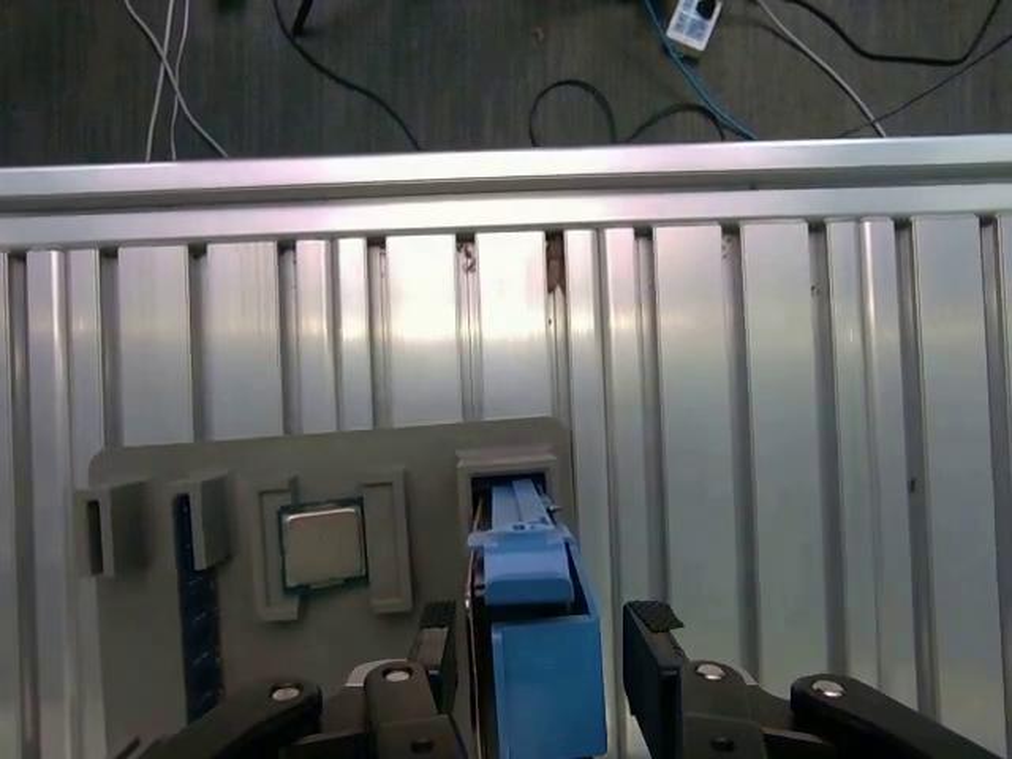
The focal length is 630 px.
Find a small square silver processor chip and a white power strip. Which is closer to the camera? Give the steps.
Small square silver processor chip: pixel (321, 538), depth ~ 25.9 cm
White power strip: pixel (690, 30), depth ~ 112.6 cm
Comparison: 25.9 < 112.6
Answer: small square silver processor chip
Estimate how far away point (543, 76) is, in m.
1.134
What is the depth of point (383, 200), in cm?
28.3
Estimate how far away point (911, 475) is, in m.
0.285
